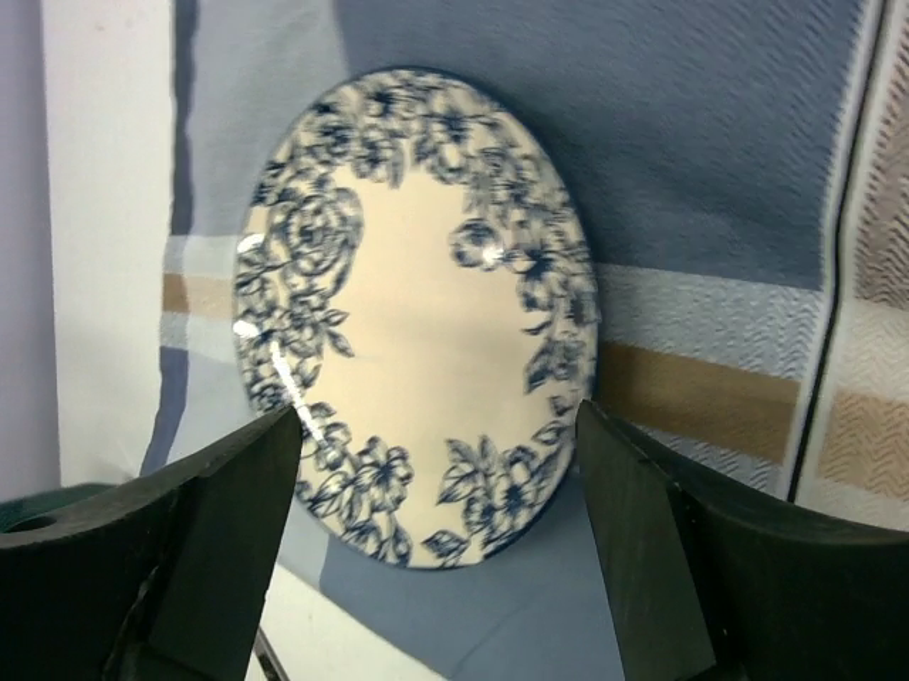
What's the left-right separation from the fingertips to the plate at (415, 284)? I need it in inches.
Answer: left 0.5 in
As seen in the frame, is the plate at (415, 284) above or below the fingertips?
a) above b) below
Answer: a
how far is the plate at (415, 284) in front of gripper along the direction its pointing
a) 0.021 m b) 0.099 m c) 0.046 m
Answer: b
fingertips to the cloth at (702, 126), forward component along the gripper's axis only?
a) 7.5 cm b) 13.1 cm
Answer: a
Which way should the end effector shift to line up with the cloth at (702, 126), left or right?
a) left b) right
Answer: b
